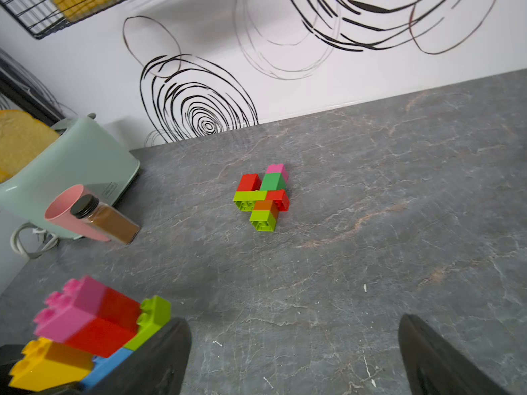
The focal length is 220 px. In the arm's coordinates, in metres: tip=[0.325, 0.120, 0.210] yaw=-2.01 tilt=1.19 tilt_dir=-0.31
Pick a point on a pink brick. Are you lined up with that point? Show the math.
Pink brick: pixel (74, 305)
Where the gripper would land, going straight down: (352, 375)
Gap right in the image ≈ -0.177 m
Gap up in the image ≈ 0.027 m
Image right, in the arm's axes = (cos(yaw), sin(yaw)) = (cos(-2.01), sin(-2.01)) = (-0.425, -0.905)
Image up, in the arm's axes = (-sin(yaw), cos(yaw)) = (0.905, -0.425)
Move = gap right × image right + gap up × image up = -0.177 × (-0.425, -0.905) + 0.027 × (0.905, -0.425) = (0.100, 0.149) m
New position = tip + move = (0.325, 0.120) + (0.100, 0.149) = (0.425, 0.269) m
Length of the move = √(0.100² + 0.149²) = 0.179 m
Lined up (within 0.02 m)? 0.179 ≥ 0.02, so no
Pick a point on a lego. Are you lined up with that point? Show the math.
Lego: pixel (51, 365)
Where the gripper would land, going straight down: (352, 375)
Gap right in the image ≈ -0.219 m
Gap up in the image ≈ -0.002 m
Image right, in the arm's axes = (cos(yaw), sin(yaw)) = (cos(-2.01), sin(-2.01)) = (-0.425, -0.905)
Image up, in the arm's axes = (-sin(yaw), cos(yaw)) = (0.905, -0.425)
Move = gap right × image right + gap up × image up = -0.219 × (-0.425, -0.905) + (-0.002) × (0.905, -0.425) = (0.091, 0.199) m
New position = tip + move = (0.325, 0.120) + (0.091, 0.199) = (0.416, 0.319) m
Length of the move = √(0.091² + 0.199²) = 0.219 m
Lined up (within 0.02 m)? 0.219 ≥ 0.02, so no
